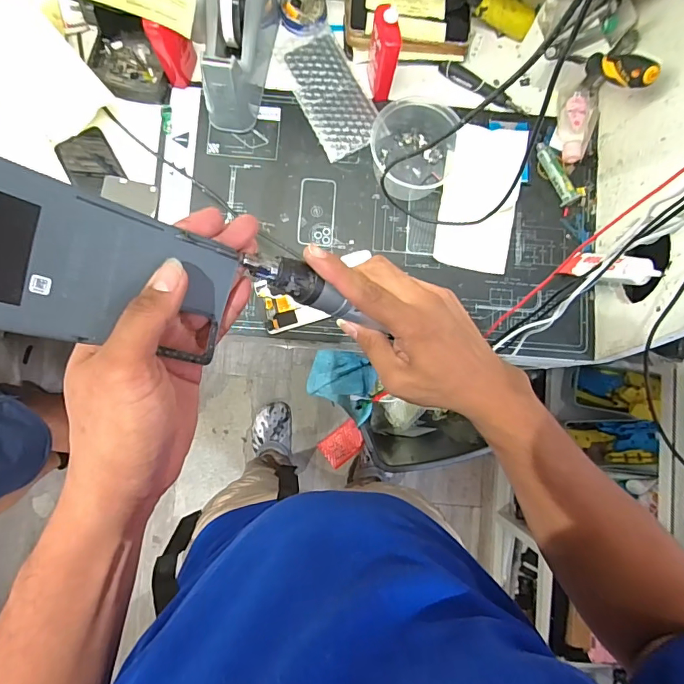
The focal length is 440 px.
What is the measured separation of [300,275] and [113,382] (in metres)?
0.131

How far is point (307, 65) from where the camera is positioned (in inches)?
23.47

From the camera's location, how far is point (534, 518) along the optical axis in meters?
0.349

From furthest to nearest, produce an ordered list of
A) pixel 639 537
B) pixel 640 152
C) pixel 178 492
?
pixel 178 492
pixel 640 152
pixel 639 537

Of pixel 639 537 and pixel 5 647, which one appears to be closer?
pixel 5 647

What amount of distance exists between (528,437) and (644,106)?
0.472 meters

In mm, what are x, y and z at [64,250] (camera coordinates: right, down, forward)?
(-133, -44, 212)

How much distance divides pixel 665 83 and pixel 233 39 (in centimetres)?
50.6

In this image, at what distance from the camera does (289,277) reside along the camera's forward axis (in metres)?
0.286

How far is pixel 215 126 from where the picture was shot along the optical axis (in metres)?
0.590

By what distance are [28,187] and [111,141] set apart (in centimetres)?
45.2

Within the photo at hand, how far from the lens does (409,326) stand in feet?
1.000

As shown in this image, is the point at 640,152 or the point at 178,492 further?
the point at 178,492

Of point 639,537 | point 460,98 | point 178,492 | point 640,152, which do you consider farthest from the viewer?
point 178,492

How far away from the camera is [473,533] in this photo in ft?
4.201

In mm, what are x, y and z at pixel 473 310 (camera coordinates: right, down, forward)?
(176, -42, 592)

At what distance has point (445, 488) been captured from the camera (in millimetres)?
1305

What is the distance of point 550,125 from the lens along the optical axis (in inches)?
24.63

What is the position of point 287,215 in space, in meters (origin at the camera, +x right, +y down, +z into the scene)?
(-0.072, -0.168, 0.587)

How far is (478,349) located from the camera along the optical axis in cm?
32.9

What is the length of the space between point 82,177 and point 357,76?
0.392 metres

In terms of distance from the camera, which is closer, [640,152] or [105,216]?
[105,216]

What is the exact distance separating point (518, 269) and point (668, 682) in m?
0.457
